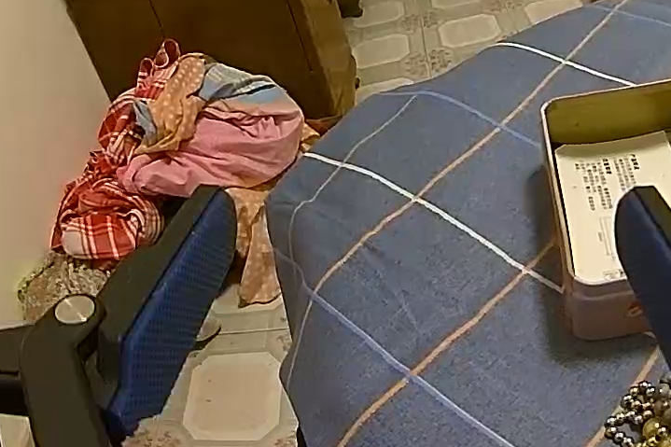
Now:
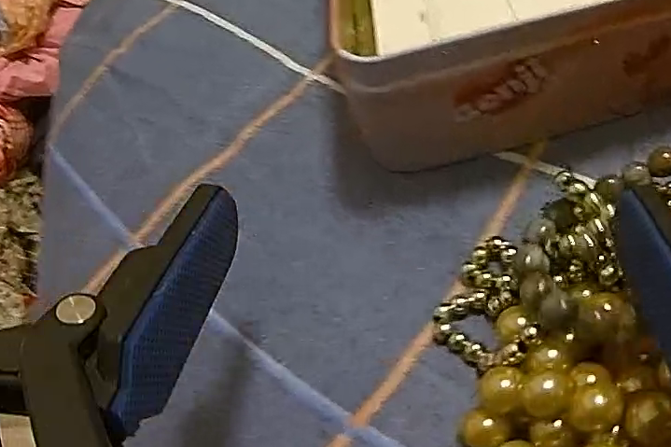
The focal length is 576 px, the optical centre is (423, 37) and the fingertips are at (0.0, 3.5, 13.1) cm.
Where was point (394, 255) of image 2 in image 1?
[581, 389]
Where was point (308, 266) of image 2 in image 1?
[529, 394]
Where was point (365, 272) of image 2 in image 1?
[564, 398]
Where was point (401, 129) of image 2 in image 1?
[596, 318]
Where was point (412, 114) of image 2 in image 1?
[605, 311]
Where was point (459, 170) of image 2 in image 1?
[622, 341]
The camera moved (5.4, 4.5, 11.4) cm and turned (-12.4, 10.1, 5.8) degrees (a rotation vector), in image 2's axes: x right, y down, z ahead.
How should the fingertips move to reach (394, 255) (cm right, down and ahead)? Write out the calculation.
In image 1: (581, 389)
Lens distortion: too large to triangulate
Depth by eye ~ 15.4 cm
Right of the camera ~ -0.8 cm
Down from the camera ~ 6.1 cm
From the fingertips = (right, down, depth) - fingertips = (-0.8, 6.1, 15.4) - (0.0, 3.5, 13.1) = (-0.8, 2.6, 2.3) cm
Between the fingers? no
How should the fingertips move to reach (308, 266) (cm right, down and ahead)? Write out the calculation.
In image 1: (529, 394)
Lens distortion: too large to triangulate
Depth by eye ~ 15.2 cm
Right of the camera ~ -3.3 cm
Down from the camera ~ 6.5 cm
From the fingertips = (right, down, depth) - fingertips = (-3.3, 6.5, 15.2) - (0.0, 3.5, 13.1) = (-3.3, 3.0, 2.1) cm
Between the fingers? no
